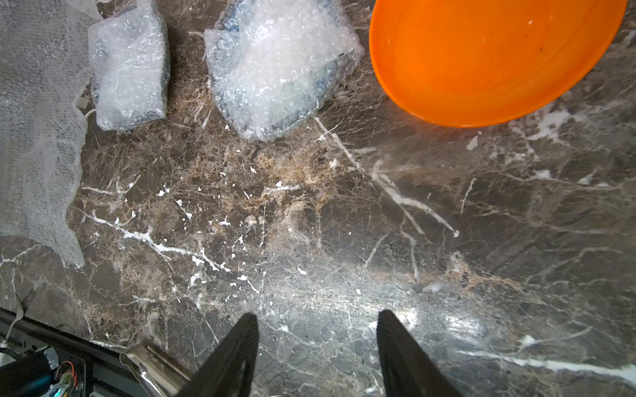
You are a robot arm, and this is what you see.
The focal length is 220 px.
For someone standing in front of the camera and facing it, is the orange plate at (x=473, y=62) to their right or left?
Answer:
left
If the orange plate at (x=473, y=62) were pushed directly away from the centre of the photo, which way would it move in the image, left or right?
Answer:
right
